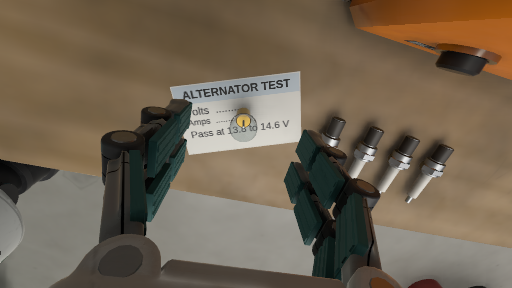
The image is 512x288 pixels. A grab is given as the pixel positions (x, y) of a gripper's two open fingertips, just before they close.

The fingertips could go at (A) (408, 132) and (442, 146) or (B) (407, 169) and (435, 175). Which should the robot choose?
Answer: B

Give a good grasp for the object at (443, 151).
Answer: [[406, 163], [446, 167]]

